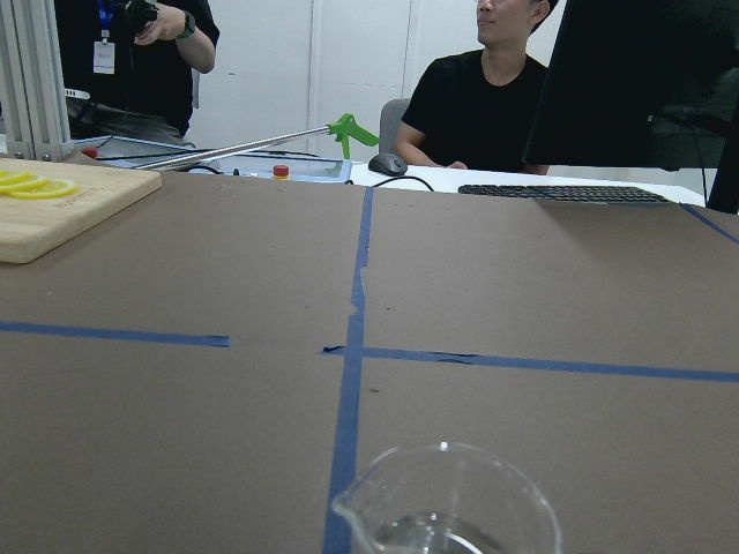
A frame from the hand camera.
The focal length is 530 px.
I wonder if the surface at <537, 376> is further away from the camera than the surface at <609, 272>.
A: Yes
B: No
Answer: B
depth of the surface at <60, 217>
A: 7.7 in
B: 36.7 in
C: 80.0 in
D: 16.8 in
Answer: D
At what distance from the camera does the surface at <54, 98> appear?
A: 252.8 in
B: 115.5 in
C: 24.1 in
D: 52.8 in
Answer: C
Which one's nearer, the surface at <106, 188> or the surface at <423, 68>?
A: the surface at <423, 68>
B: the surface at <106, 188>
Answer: B
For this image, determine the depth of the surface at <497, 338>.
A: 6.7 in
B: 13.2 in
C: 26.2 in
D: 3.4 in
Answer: B
